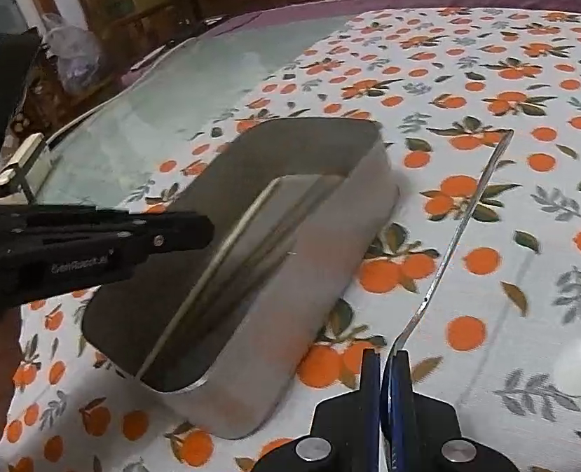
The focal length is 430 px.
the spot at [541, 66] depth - 0.365 m
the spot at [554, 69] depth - 0.355 m
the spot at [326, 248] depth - 0.227 m
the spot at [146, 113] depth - 0.694 m
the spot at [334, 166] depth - 0.324 m
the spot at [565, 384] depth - 0.155 m
